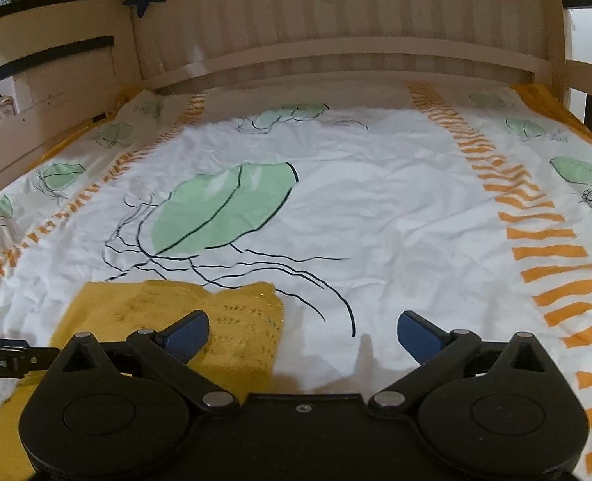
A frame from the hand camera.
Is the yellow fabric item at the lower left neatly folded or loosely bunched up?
Loosely bunched up
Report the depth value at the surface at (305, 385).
The depth is 14.7 centimeters.
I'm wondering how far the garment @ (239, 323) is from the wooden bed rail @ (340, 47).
It's about 102.4 centimeters.
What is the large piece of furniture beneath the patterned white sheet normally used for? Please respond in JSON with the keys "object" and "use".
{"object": "bed", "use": "sleeping or resting"}
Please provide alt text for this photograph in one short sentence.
A black robotic gripper is positioned over a patterned white sheet with a mustard-yellow cloth at the lower left.
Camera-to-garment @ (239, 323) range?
16.3 centimeters from the camera.
